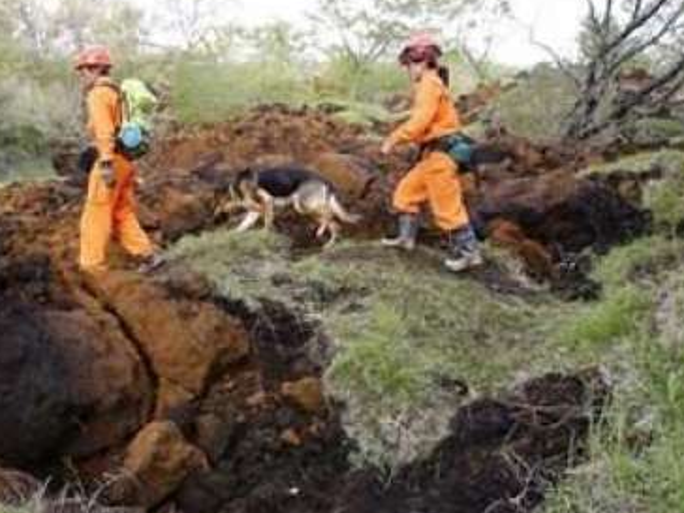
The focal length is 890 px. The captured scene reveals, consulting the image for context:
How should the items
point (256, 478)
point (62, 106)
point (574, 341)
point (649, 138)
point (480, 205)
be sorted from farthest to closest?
1. point (62, 106)
2. point (649, 138)
3. point (480, 205)
4. point (574, 341)
5. point (256, 478)

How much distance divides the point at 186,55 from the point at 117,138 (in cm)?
1472

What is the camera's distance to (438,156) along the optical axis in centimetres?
564

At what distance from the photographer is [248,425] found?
3994 millimetres

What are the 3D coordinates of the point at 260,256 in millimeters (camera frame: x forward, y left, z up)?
(5702, 530, -2)

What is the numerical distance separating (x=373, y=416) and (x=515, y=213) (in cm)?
297

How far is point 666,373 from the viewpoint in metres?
3.71

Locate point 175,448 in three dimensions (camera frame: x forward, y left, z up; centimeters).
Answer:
(363, 70, -80)

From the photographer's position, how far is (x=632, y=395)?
11.9 feet

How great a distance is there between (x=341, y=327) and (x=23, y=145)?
507 inches

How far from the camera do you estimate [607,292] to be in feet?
17.1

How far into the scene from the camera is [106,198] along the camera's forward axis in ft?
18.7

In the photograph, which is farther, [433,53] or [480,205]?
[480,205]

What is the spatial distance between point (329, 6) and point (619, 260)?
14.0 meters

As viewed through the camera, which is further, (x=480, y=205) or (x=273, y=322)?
(x=480, y=205)

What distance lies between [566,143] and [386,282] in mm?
4741

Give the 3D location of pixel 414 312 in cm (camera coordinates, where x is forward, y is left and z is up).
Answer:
(482, -39, -31)

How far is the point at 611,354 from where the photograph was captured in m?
4.02

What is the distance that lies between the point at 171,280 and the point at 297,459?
156 centimetres

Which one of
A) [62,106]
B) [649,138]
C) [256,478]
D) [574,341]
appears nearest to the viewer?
[256,478]

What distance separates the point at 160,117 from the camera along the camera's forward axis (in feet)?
50.8

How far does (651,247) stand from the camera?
5802 mm

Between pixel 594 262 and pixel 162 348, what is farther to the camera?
pixel 594 262
